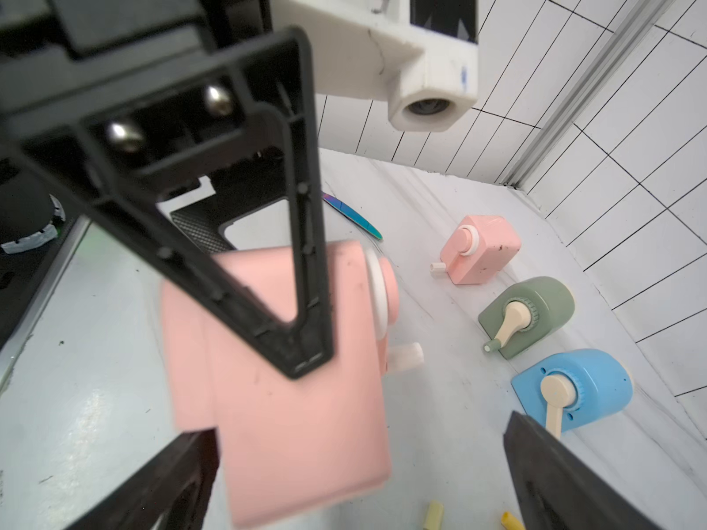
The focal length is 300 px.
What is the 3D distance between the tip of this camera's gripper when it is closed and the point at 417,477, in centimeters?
19.1

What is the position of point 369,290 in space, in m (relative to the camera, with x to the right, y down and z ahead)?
(0.005, 0.007, 0.088)

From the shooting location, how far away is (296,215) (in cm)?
7.8

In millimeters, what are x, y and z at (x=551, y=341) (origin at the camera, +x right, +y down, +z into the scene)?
(263, 95, 386)

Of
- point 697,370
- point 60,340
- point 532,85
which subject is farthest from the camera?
point 532,85

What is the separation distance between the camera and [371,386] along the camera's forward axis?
8.7cm

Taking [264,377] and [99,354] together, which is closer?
[264,377]

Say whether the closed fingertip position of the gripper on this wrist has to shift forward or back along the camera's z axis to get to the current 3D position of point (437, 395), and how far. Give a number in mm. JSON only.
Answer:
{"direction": "forward", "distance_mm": 195}

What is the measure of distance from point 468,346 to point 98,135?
350 millimetres

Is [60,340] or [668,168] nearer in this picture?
[60,340]

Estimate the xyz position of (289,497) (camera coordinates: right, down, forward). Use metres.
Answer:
(-0.018, 0.059, 0.082)

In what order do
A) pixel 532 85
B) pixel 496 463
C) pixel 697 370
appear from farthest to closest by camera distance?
1. pixel 532 85
2. pixel 697 370
3. pixel 496 463

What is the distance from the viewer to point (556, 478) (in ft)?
0.238

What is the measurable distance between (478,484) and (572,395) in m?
0.109

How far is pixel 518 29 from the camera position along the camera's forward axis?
19.02 inches

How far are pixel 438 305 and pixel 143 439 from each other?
0.299 metres

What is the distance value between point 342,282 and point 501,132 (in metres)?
0.666

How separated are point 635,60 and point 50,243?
0.838m

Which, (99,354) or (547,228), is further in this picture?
(547,228)

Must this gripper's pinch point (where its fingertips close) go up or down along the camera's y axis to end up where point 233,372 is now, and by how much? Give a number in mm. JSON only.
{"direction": "up", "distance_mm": 23}

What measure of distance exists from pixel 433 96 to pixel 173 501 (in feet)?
0.473

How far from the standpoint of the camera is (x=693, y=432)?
0.364 m

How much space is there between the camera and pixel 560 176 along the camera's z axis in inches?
23.63

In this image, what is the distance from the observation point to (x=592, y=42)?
0.512 meters

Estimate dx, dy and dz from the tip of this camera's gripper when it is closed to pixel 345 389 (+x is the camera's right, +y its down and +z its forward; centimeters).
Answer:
(-0.5, -1.7, -0.9)

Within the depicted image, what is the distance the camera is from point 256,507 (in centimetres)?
8.1

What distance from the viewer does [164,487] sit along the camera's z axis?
72mm
